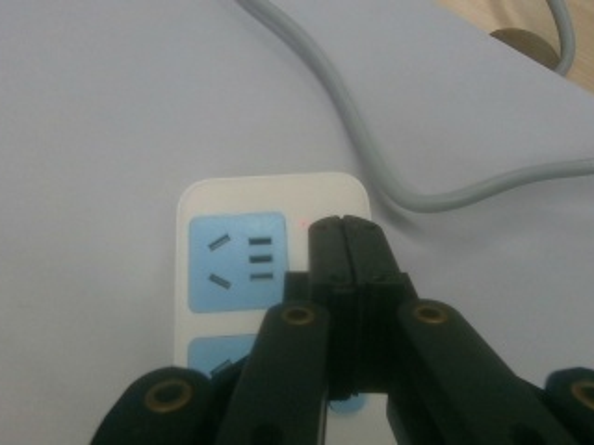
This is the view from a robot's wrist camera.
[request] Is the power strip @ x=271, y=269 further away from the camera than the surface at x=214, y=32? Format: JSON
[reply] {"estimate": false}
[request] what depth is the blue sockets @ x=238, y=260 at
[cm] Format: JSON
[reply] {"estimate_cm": 14.2}
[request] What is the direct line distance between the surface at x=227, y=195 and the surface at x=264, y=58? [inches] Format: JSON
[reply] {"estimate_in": 3.5}
